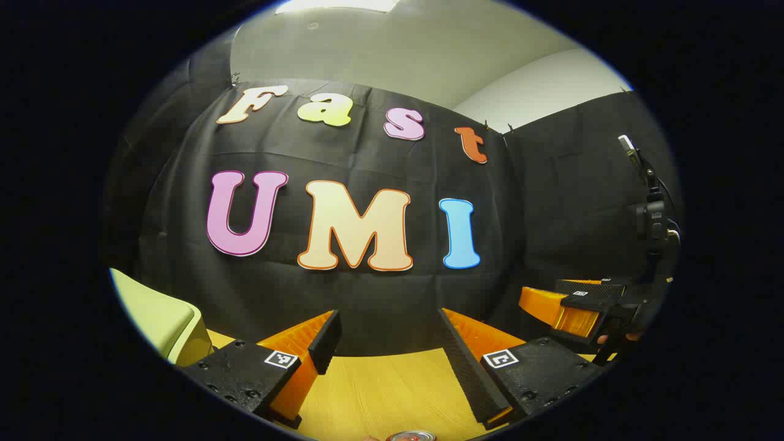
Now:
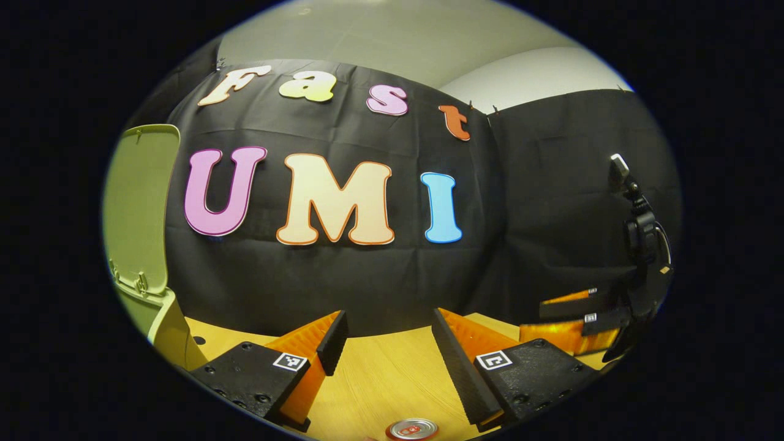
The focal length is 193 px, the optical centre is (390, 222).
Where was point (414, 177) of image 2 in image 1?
[433, 204]
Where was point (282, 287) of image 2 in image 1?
[301, 308]
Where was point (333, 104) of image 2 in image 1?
[351, 129]
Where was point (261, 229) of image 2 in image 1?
[282, 252]
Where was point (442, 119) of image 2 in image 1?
[459, 141]
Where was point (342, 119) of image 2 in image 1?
[361, 144]
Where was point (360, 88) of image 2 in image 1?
[377, 111]
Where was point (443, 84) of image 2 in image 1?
[457, 103]
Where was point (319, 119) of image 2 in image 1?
[338, 145]
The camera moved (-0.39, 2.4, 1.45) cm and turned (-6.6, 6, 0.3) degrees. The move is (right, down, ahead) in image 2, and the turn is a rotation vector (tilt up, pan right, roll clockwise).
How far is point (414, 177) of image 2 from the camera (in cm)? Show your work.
Same point in image 1: (433, 204)
Lens distortion: small
With the camera's turn undone = (433, 204) rotated by (6.6, -6, -0.3) degrees = (413, 182)
Disparity in y = 182 - 177 = 5 px, too small to triangulate
Depth by eye ≈ 65.2 cm
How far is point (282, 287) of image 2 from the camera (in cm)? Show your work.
Same point in image 1: (301, 308)
Lens distortion: too large to triangulate
Depth by eye ≈ 43.2 cm
